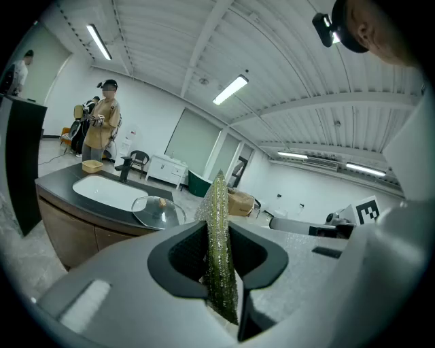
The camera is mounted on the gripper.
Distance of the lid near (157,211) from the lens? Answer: ~0.51 m
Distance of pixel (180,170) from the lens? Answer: ~2.92 m
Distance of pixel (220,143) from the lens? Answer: ~3.90 m
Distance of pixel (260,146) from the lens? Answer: ~4.17 m
